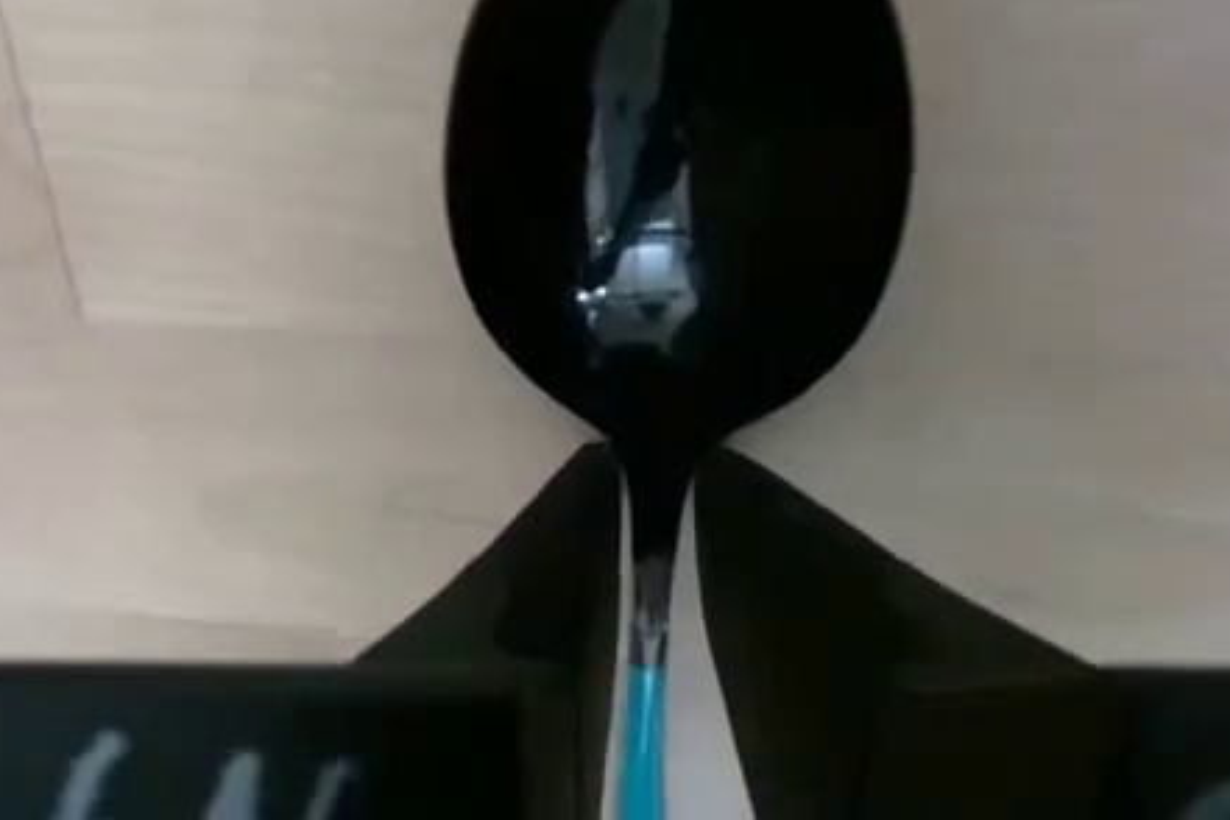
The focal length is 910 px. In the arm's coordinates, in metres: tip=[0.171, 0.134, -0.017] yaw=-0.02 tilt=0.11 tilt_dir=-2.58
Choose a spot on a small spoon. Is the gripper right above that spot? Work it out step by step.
Small spoon: at (673, 179)
Spot straight below the gripper: (651, 475)
Offset right in the image ≈ 0.000 m
Offset up in the image ≈ 0.038 m
Image right, in the arm's axes = (cos(yaw), sin(yaw)) = (cos(-0.02), sin(-0.02)) = (1.000, -0.020)
Image up, in the arm's axes = (-sin(yaw), cos(yaw)) = (0.020, 1.000)
Move = offset right × image right + offset up × image up = 0.000 × (1.000, -0.020) + 0.038 × (0.020, 1.000) = (0.001, 0.038) m
New position = tip + move = (0.171, 0.134) + (0.001, 0.038) = (0.172, 0.172) m
Length of the move = √(0.001² + 0.038²) = 0.038 m
Lined up (within 0.02 m)? 0.038 ≥ 0.02, so no
